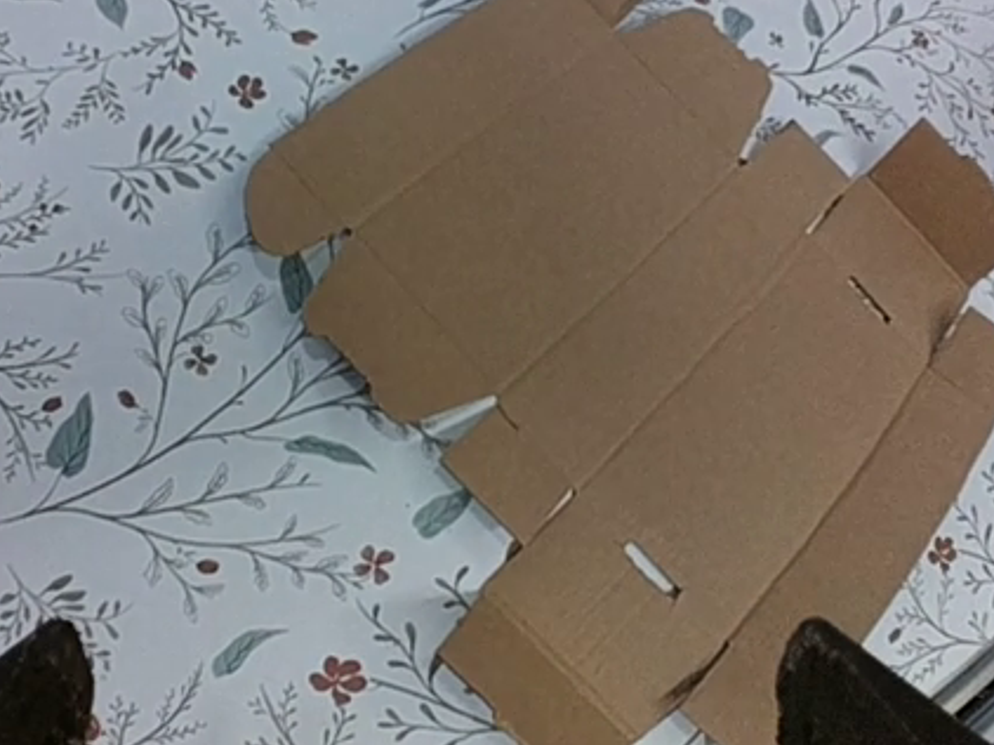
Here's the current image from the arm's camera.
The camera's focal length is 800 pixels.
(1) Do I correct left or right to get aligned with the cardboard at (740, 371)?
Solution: Right.
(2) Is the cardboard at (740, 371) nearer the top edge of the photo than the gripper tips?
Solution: Yes.
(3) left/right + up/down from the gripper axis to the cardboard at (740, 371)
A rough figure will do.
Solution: 13 cm to the right, 10 cm down.
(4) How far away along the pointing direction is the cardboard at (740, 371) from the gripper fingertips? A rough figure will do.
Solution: 22 cm.
